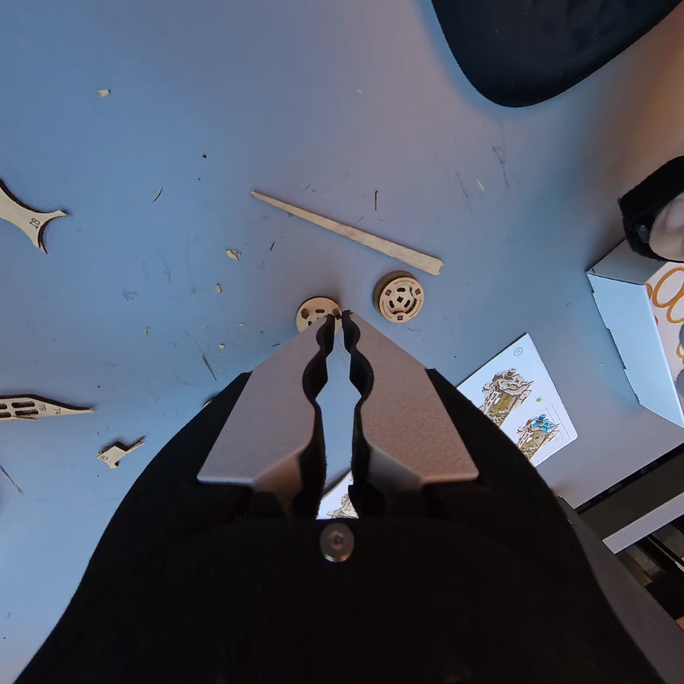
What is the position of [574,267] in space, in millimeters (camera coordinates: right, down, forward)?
(147, -47, 181)

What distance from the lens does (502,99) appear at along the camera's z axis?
13.1 centimetres

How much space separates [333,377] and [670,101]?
0.231 m

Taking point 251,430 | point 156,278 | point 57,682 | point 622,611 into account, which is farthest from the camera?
point 622,611

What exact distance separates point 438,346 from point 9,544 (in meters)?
0.297

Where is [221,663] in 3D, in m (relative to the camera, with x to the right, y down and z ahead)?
(-0.016, 0.043, 0.038)

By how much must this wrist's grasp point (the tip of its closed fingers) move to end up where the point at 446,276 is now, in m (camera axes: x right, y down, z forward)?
(0.062, -0.025, 0.013)

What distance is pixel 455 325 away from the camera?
0.182 m

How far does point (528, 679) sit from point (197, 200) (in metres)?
0.163

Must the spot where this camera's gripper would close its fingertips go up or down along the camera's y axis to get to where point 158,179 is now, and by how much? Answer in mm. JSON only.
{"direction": "up", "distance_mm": 55}

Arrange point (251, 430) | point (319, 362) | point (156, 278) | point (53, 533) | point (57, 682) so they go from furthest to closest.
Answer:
1. point (53, 533)
2. point (156, 278)
3. point (319, 362)
4. point (251, 430)
5. point (57, 682)

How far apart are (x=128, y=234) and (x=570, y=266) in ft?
0.800

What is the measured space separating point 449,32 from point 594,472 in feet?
1.237

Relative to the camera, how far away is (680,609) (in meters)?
1.013

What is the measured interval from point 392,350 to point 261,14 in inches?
5.22

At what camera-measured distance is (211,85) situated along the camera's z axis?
11.1cm

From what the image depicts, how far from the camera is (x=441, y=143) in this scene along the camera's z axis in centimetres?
13.6

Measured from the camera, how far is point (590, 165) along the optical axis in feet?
0.510

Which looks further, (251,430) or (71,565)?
(71,565)

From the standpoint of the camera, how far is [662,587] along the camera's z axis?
1.085 metres

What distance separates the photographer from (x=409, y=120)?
0.130 m

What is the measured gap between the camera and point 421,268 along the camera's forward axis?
6.22 inches

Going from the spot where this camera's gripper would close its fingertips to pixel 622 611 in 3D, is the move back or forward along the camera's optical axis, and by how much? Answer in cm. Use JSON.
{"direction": "forward", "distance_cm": 6.8}

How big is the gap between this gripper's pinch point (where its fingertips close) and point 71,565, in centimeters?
25.3

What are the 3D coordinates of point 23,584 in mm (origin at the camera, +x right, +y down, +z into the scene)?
(-216, 165, 195)

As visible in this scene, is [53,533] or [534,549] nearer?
[534,549]
